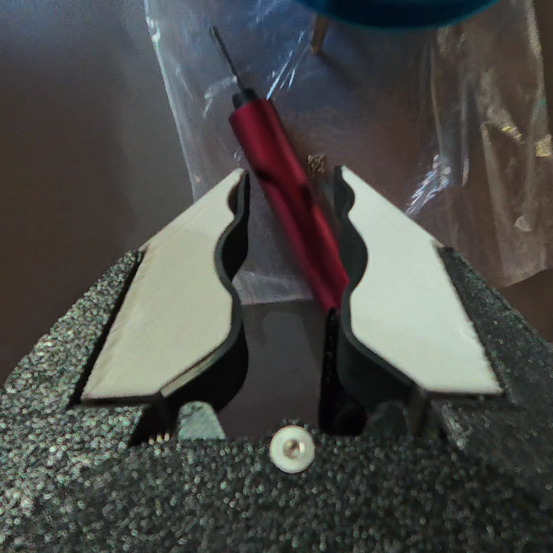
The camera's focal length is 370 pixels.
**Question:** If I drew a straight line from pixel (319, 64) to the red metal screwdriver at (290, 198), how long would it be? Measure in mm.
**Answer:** ~64mm.

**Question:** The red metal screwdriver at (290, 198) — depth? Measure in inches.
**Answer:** ~5.9in.

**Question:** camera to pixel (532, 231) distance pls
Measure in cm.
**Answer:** ~16.6cm.

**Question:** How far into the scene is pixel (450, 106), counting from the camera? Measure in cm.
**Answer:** ~15.6cm.

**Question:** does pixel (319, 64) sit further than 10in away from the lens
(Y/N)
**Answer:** N.

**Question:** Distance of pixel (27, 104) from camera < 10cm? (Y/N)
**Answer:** N.

